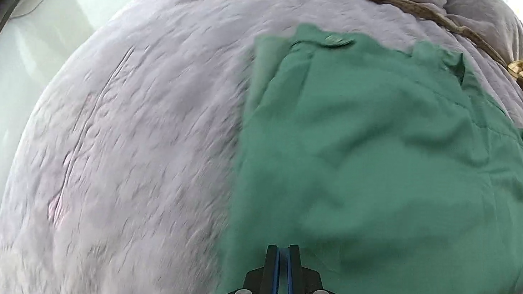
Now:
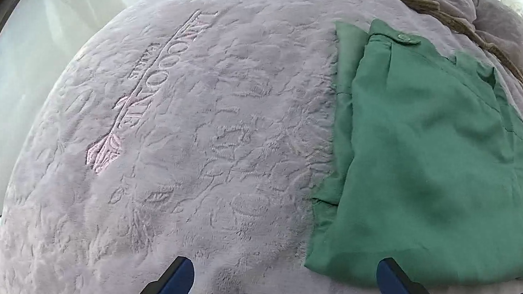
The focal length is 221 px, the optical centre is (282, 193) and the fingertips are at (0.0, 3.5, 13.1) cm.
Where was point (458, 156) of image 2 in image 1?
[402, 176]
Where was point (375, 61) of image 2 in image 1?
[285, 80]
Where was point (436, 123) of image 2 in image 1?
[371, 140]
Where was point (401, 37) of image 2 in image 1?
[331, 39]
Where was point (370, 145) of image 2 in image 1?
[261, 190]
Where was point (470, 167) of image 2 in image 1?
[420, 186]
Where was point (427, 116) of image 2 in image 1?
[352, 136]
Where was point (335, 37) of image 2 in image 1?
[253, 56]
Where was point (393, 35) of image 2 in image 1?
[320, 39]
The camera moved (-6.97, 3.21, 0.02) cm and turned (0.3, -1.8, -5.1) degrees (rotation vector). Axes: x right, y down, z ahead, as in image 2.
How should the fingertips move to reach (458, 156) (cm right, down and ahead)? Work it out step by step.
Match in image 1: (402, 176)
Lens distortion: too large to triangulate
Depth: about 15.4 cm
Right of the camera: about 16.3 cm
Down from the camera: about -3.4 cm
Offset = (right, down, depth) - fingertips = (16.3, -3.4, 15.4) - (0.0, 3.5, 13.1) = (16.3, -6.9, 2.3) cm
Between the fingers? no
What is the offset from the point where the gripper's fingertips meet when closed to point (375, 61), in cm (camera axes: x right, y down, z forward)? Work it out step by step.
Match in image 1: (285, 80)
Lens distortion: too large to triangulate
Depth: about 17.5 cm
Right of the camera: about 9.2 cm
Down from the camera: about -13.0 cm
Offset = (right, down, depth) - fingertips = (9.2, -13.0, 17.5) - (0.0, 3.5, 13.1) = (9.2, -16.5, 4.4) cm
Between the fingers? no
